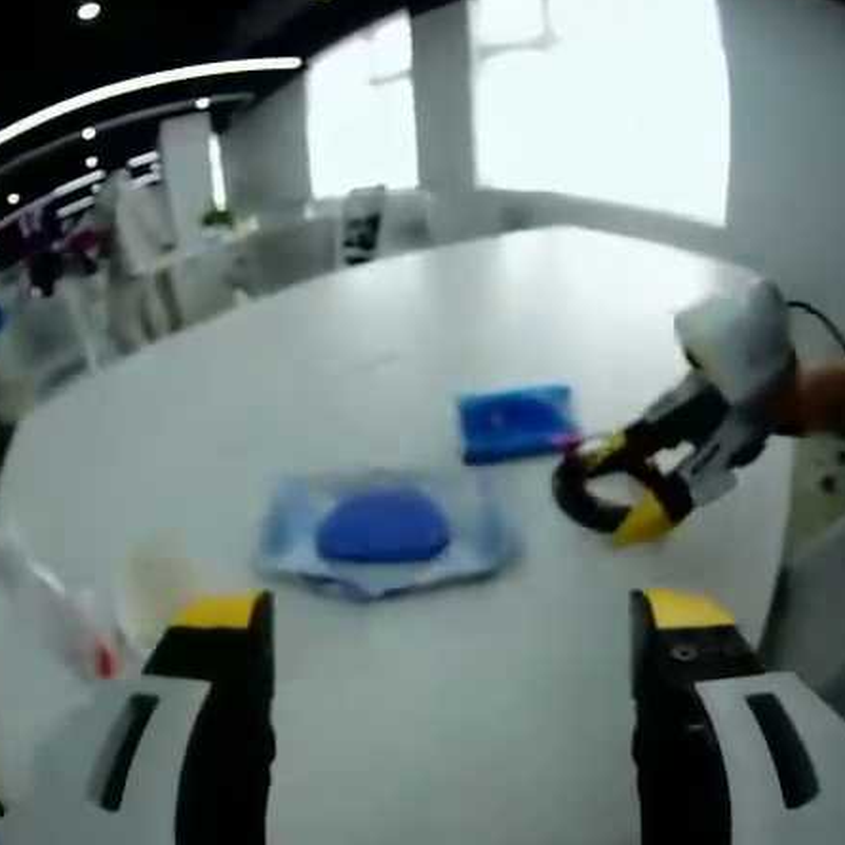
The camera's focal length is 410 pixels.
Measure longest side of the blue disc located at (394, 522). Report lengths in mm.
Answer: 107
